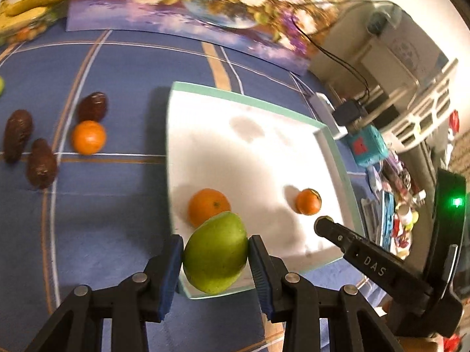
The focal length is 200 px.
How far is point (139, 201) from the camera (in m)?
0.184
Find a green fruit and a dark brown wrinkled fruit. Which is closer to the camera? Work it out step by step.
Green fruit: at (216, 251), depth ~ 10.3 cm
Dark brown wrinkled fruit: at (41, 171), depth ~ 12.9 cm
Compare the depths: 10.3 < 12.9
Closer to the camera: green fruit
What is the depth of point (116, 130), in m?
0.199
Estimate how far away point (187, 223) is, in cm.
19.2
